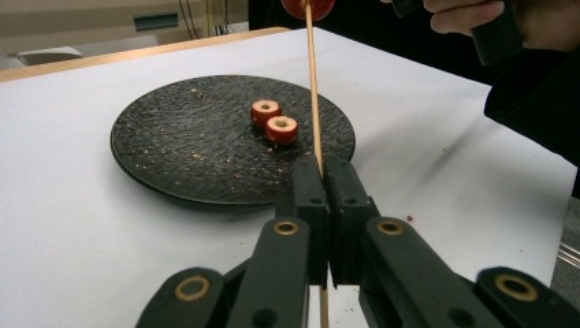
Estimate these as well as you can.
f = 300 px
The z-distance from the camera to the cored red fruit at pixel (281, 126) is 27 cm.
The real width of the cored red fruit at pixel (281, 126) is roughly 3 cm.
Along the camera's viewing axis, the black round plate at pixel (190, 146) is 25 cm out.
